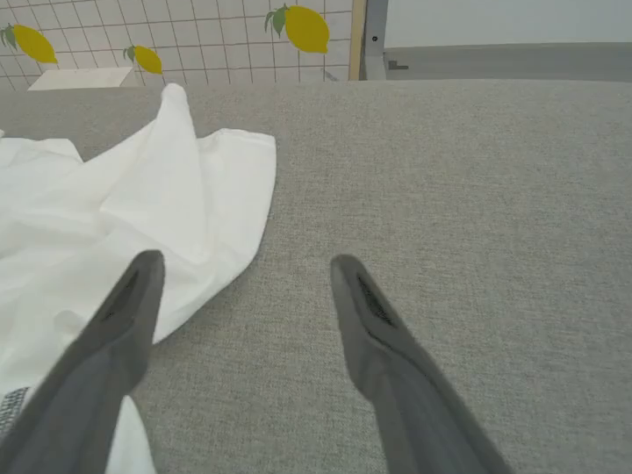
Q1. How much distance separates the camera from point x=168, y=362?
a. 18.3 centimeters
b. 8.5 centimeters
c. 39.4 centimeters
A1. a

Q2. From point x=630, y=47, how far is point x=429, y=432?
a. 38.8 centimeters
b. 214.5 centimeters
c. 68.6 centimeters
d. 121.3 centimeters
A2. d

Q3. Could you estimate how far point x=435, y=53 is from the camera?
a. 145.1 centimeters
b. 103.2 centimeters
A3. b

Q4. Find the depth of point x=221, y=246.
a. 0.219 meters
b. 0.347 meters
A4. a

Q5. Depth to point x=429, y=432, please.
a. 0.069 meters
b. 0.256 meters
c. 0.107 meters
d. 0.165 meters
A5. a

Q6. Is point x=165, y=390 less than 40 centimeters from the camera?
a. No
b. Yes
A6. b

